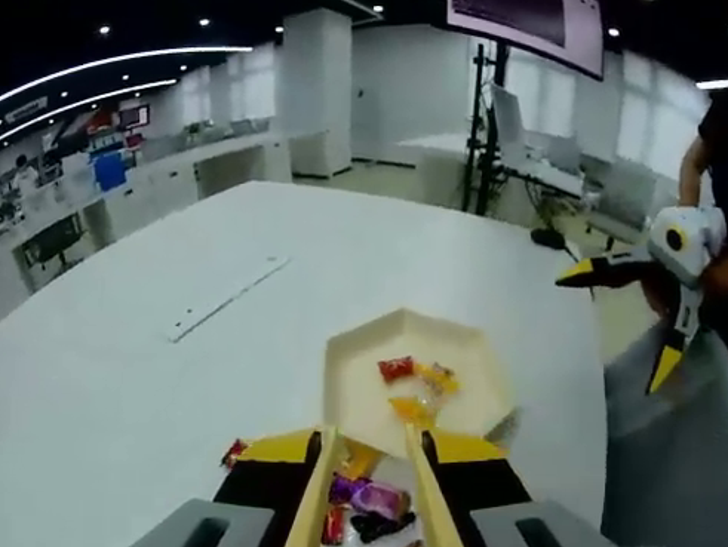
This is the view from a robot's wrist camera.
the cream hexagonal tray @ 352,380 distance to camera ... 34 centimetres
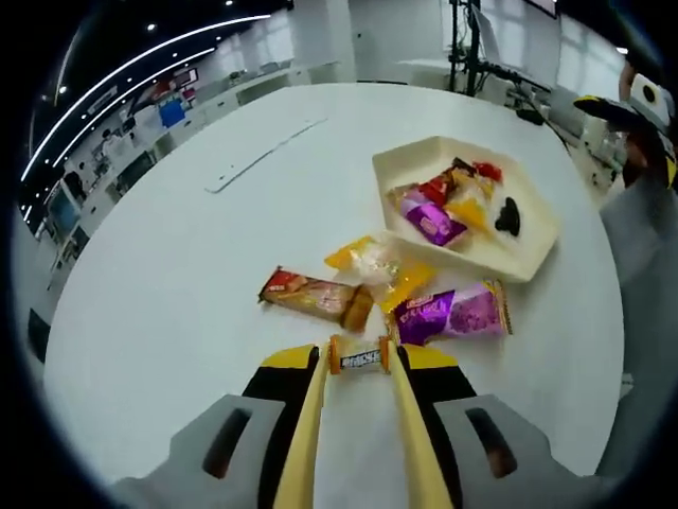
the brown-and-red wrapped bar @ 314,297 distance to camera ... 16 centimetres
